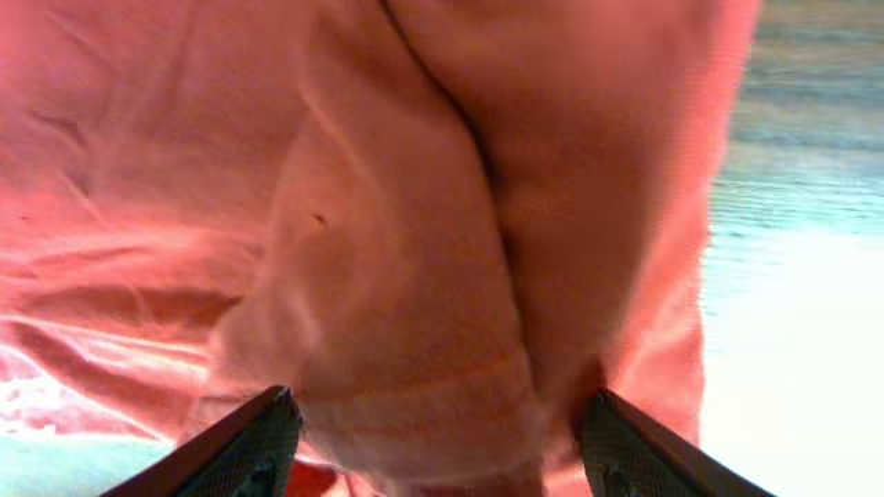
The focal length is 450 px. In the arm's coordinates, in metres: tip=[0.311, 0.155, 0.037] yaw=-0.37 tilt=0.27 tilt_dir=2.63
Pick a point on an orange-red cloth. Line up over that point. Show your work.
Orange-red cloth: at (376, 188)
Where the gripper would land: (437, 411)
Offset right in the image ≈ -0.019 m
Offset up in the image ≈ 0.043 m
Image right, in the arm's axes = (cos(yaw), sin(yaw)) = (cos(-0.37), sin(-0.37)) = (0.932, -0.362)
Image up, in the arm's axes = (-sin(yaw), cos(yaw)) = (0.362, 0.932)
Move = offset right × image right + offset up × image up = -0.019 × (0.932, -0.362) + 0.043 × (0.362, 0.932) = (-0.002, 0.047) m
Goal = tip + move = (0.311, 0.155) + (-0.002, 0.047) = (0.309, 0.202) m
Distance to move = √((-0.002)² + 0.047²) = 0.047 m
Already lined up (within 0.02 m)? 0.047 ≥ 0.02, so no
